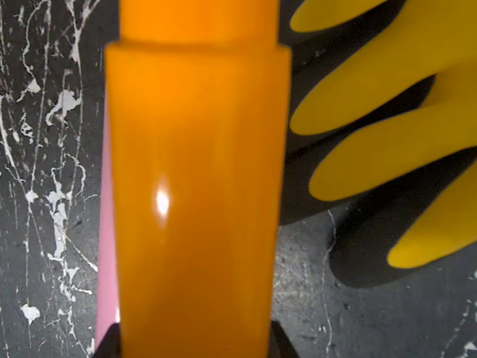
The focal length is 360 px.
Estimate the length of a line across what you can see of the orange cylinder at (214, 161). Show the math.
Actual span ≈ 3.2 cm
Endpoints: (112, 161), (282, 161)
Span in pixels = 282 − 112 = 170 px
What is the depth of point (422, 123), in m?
0.118
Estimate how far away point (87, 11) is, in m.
0.163
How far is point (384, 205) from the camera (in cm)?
13.6
